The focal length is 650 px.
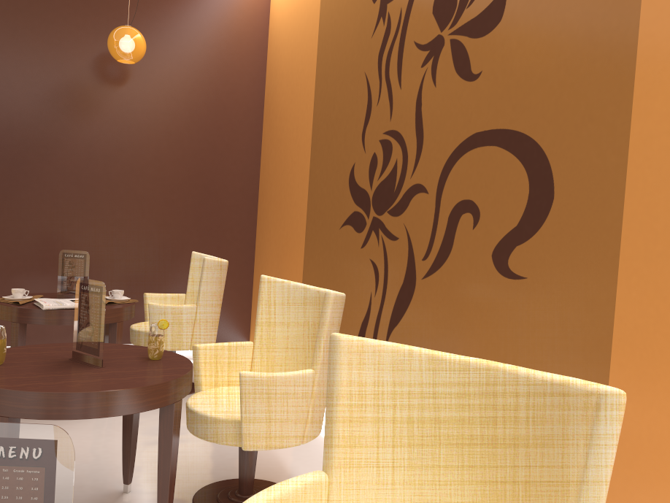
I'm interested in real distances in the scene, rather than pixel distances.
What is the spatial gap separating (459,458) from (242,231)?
4.86 meters

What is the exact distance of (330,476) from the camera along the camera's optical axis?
5.28ft

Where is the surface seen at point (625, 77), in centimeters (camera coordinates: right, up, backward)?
(90, 54, -200)

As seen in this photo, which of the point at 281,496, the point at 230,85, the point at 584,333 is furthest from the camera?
the point at 230,85

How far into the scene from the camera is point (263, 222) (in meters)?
6.05

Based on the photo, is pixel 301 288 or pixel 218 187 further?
pixel 218 187

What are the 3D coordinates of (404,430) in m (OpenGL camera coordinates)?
(0.18, -0.45, -1.64)

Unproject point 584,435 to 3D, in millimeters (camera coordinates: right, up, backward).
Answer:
(495, -364, -1274)

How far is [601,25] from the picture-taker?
83.0 inches

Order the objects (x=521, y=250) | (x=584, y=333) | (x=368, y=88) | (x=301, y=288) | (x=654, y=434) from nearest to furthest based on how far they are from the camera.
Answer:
(x=654, y=434)
(x=584, y=333)
(x=521, y=250)
(x=301, y=288)
(x=368, y=88)

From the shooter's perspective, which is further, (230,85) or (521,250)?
(230,85)

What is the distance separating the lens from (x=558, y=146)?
7.46 ft

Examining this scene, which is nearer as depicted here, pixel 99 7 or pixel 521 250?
pixel 521 250

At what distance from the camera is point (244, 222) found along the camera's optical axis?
20.5 feet

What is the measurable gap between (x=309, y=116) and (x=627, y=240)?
3.32m

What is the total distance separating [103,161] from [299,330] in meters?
3.34

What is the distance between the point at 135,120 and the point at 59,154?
0.71 m

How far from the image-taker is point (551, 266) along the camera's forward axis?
228 centimetres

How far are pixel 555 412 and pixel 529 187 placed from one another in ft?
3.93

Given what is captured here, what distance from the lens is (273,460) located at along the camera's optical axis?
11.6 feet

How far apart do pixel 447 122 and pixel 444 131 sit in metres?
0.04

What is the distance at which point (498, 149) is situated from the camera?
262 centimetres

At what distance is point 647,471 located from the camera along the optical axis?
185cm
